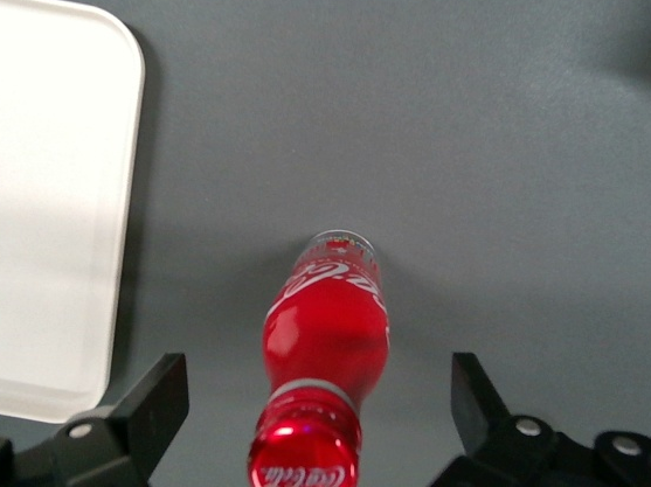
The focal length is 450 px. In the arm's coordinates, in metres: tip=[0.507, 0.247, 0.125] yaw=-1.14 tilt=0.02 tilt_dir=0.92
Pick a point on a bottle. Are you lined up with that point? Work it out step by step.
Bottle: pixel (327, 348)
Spot straight below the gripper: (314, 361)
Error right in the picture ≈ 0.004 m
Error up in the picture ≈ 0.005 m
Picture right, in the arm's axes = (cos(yaw), sin(yaw)) = (cos(-1.14), sin(-1.14)) = (0.418, -0.909)
Picture up, in the arm's axes = (-sin(yaw), cos(yaw)) = (0.909, 0.418)
Move = error right * picture right + error up * picture up = 0.004 * (0.418, -0.909) + 0.005 * (0.909, 0.418) = (0.006, -0.002) m
New position = tip + move = (0.507, 0.247) + (0.006, -0.002) = (0.513, 0.245) m
Length of the move = sqrt(0.006^2 + (-0.002)^2) = 0.006 m
Lined up (within 0.02 m)? 0.006 < 0.02, so yes
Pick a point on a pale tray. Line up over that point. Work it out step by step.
Pale tray: pixel (34, 195)
Spot straight below the gripper: (314, 361)
Error right in the picture ≈ -0.189 m
Error up in the picture ≈ 0.049 m
Picture right, in the arm's axes = (cos(yaw), sin(yaw)) = (cos(-1.14), sin(-1.14)) = (0.418, -0.909)
Picture up, in the arm's axes = (-sin(yaw), cos(yaw)) = (0.909, 0.418)
Move = error right * picture right + error up * picture up = -0.189 * (0.418, -0.909) + 0.049 * (0.909, 0.418) = (-0.034, 0.192) m
New position = tip + move = (0.507, 0.247) + (-0.034, 0.192) = (0.473, 0.439) m
Length of the move = sqrt((-0.034)^2 + 0.192^2) = 0.195 m
Lined up already (within 0.02 m)? 0.195 >= 0.02, so no
